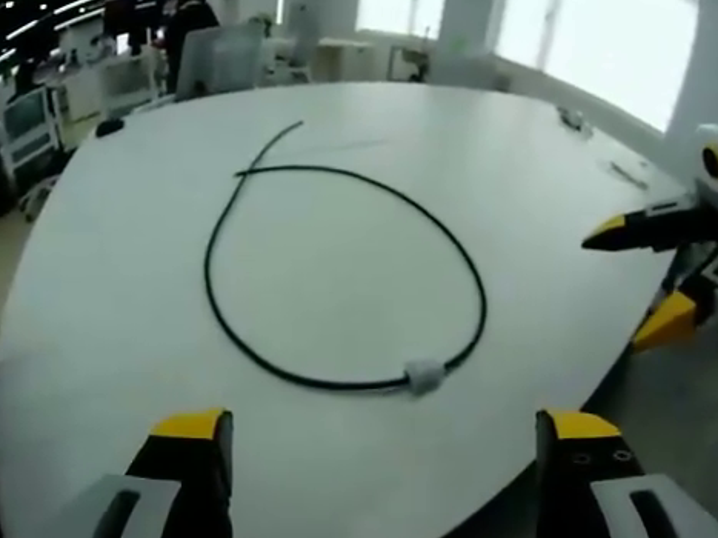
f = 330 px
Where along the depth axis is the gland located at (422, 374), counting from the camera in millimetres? 256
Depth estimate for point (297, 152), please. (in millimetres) 563
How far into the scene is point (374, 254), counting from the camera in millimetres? 371
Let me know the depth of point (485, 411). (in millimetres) 237
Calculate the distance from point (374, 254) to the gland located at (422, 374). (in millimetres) 159
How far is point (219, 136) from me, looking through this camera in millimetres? 619
